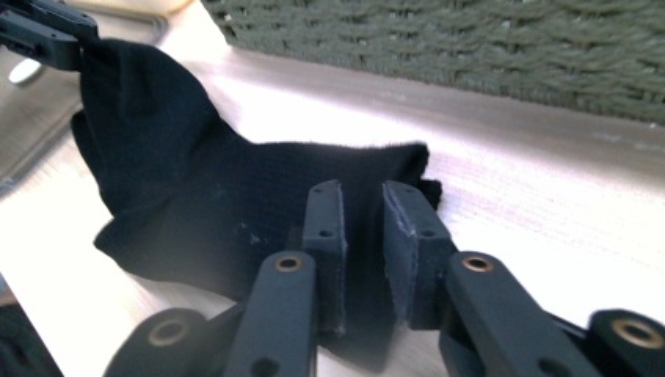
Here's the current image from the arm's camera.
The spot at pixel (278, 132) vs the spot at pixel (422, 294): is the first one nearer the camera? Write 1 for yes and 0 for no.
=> 0
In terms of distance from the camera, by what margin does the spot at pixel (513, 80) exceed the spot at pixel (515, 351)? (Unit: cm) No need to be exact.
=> ~9 cm
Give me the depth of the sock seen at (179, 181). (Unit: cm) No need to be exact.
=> ~18 cm
